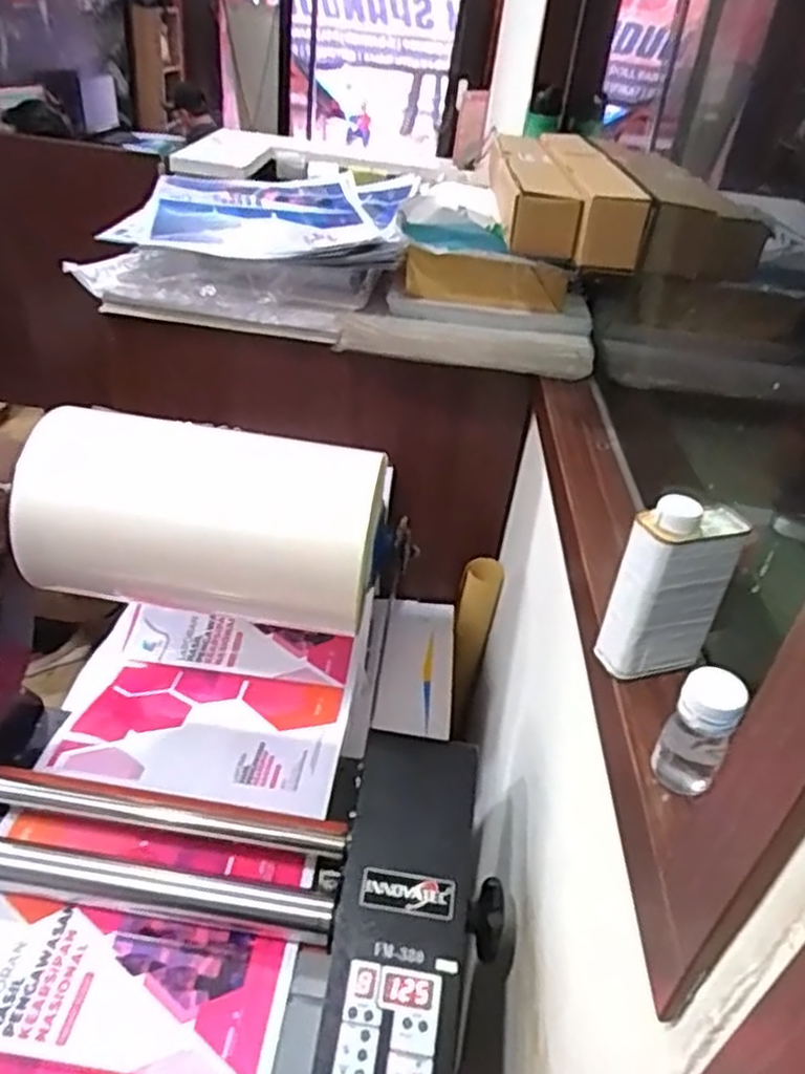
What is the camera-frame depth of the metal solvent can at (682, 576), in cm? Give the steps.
Opposite edges: (698, 500), (621, 681)
Physical span across the view: about 13.2 cm
Apparent span = sqrt((698 - 621)^2 + (681 - 500)^2) = 197 px
Focal length: about 750 px
Depth = focal length * physical span / apparent span = 750 * 13.2 / 197 = 50.3 cm
